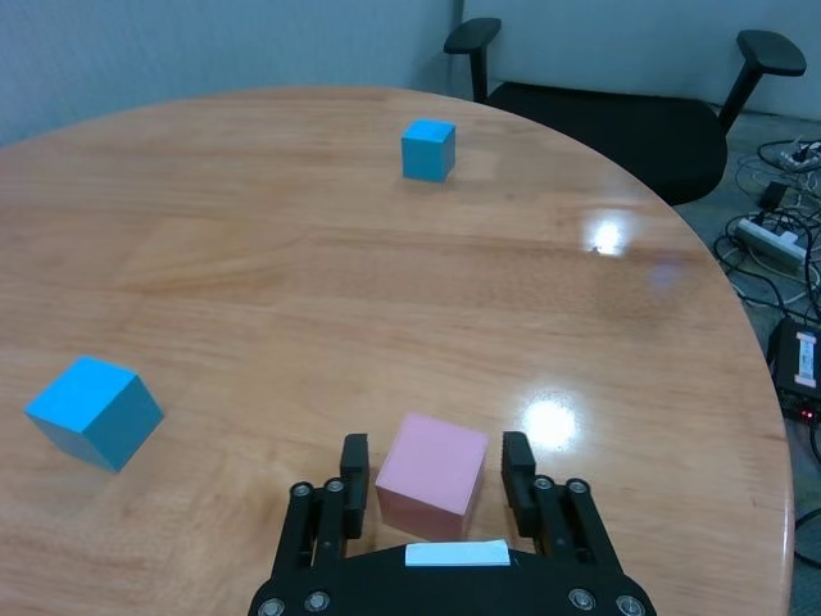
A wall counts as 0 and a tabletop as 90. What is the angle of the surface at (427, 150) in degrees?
0

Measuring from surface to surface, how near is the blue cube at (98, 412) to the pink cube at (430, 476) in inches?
4

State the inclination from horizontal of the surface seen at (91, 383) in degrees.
0

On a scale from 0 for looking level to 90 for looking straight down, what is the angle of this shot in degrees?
44

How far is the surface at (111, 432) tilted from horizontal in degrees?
90

